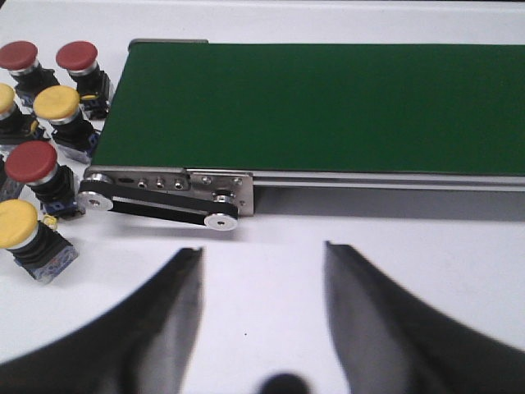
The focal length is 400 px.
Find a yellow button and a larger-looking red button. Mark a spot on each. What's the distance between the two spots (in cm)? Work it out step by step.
Yellow button: at (19, 219), depth ≈ 28.9 cm
Larger-looking red button: at (19, 53), depth ≈ 38.3 cm
Gap in the image plane ≈ 15.7 cm
Depth gap = 38.3 − 28.9 = 9.4 cm
Distance = √(gap in the image plane² + depth gap²) = √(15.7² + 9.4²) = 18.3 cm
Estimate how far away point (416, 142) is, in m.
0.319
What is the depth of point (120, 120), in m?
0.341
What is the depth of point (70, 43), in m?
0.388
